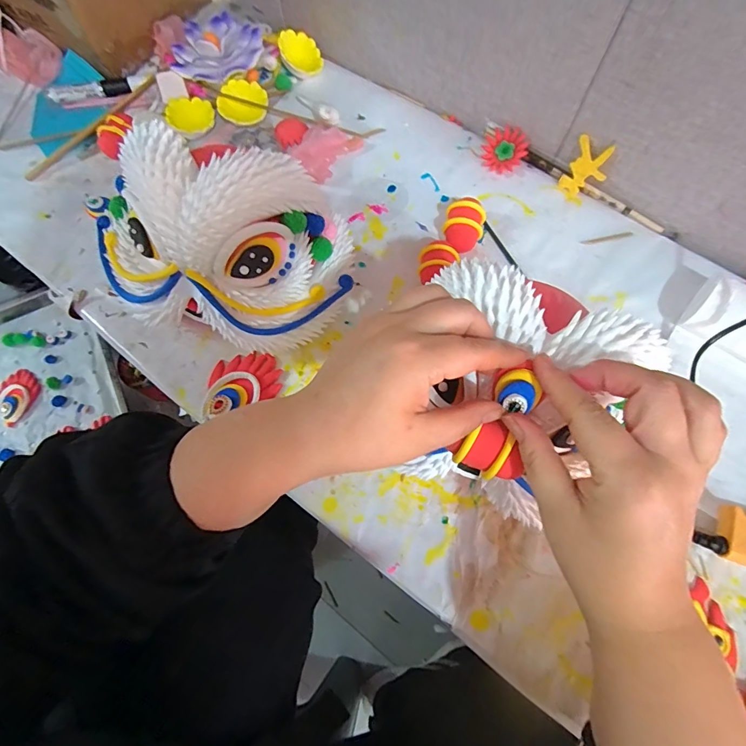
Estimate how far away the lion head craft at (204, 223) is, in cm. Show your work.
Opposite edges: (87, 200), (352, 289)
Actual size ≈ 23.9 cm
Apparent size = √((352 − 87)² + (289 − 200)²) = 280 px
Focal length ≈ 410 px
Depth = focal length × actual size ÷ apparent size = 410 × 23.9 ÷ 280 = 35.0 cm
